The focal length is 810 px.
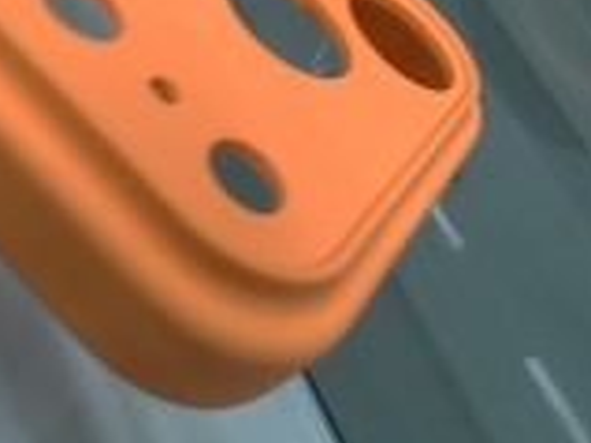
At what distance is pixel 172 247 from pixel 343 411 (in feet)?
0.35

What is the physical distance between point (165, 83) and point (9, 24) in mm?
17

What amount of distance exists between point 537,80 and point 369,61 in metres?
0.21

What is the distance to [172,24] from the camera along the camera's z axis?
8.4 cm

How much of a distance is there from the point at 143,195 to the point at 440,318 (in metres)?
0.14

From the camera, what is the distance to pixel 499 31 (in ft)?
1.00

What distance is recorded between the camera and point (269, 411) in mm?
162

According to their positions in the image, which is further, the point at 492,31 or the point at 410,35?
the point at 492,31

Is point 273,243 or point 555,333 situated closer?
point 273,243

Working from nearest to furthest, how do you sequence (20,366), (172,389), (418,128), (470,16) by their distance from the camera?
(172,389), (418,128), (20,366), (470,16)

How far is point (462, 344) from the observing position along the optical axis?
20.4cm

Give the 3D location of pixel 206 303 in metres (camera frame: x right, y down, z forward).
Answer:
(-0.008, 0.007, 0.069)

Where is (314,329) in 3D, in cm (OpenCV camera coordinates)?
(0.1, 1.0, 7.5)

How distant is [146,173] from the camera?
6.9 cm

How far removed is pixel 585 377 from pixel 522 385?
26mm

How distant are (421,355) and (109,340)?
5.17 inches

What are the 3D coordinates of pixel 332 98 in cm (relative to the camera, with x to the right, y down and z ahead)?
(0.4, -1.4, 9.4)

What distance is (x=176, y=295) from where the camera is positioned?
0.224ft

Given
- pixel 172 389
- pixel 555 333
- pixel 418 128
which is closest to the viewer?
pixel 172 389

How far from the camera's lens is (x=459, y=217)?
0.759 ft

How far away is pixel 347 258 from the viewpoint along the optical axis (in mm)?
79

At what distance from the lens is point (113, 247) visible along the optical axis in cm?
6.7

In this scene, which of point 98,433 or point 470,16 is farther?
point 470,16
